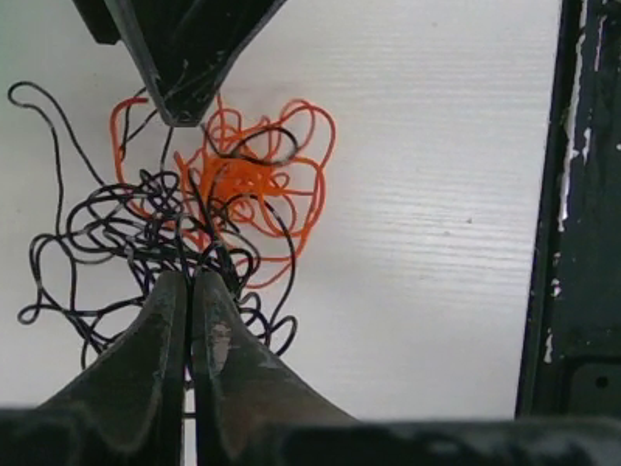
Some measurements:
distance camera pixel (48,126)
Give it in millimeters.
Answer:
334
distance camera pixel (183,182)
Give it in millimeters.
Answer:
341
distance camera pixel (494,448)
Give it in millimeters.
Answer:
35
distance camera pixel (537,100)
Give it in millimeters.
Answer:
347
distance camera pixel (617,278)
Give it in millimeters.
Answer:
365
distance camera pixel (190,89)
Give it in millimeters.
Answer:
185
